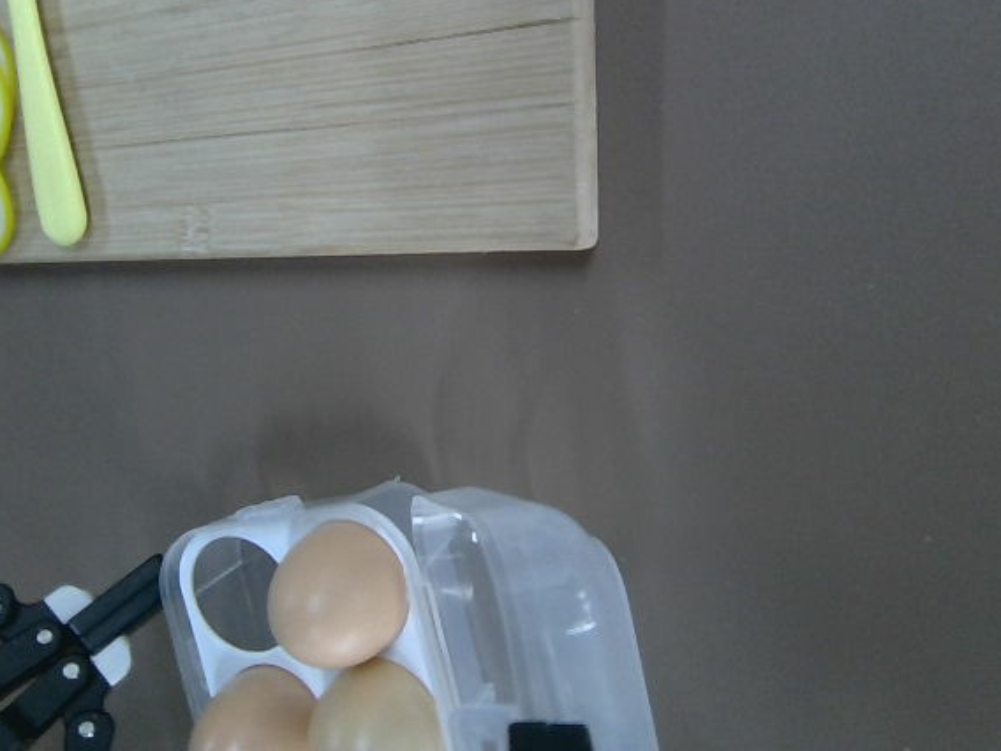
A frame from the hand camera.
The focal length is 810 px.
the egg seen at (337,591) distance to camera (cm) ... 23.8
the egg seen at (337,591) width (real) (cm) ... 4.2
